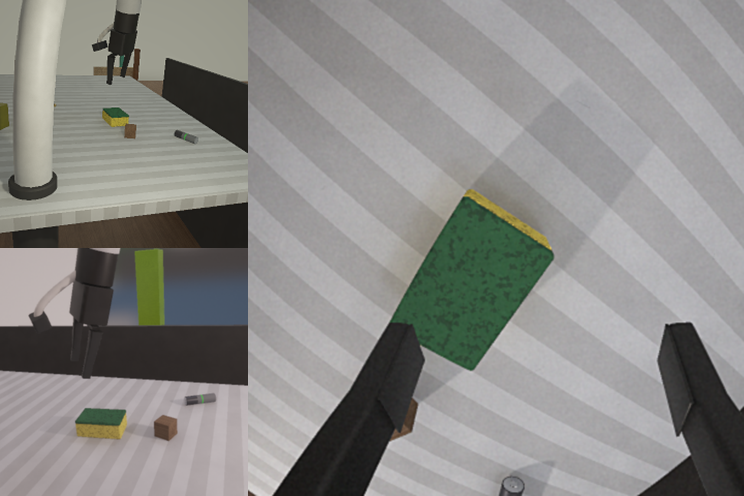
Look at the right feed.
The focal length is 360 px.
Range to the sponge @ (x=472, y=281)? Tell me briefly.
The camera is 7.8 inches from the sponge @ (x=472, y=281).
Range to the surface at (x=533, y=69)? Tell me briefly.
The camera is 7.7 inches from the surface at (x=533, y=69).
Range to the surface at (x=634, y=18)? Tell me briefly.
The camera is 7.2 inches from the surface at (x=634, y=18).
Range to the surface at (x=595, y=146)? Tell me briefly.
The camera is 8.2 inches from the surface at (x=595, y=146).
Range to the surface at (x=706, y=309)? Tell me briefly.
The camera is 9.5 inches from the surface at (x=706, y=309).
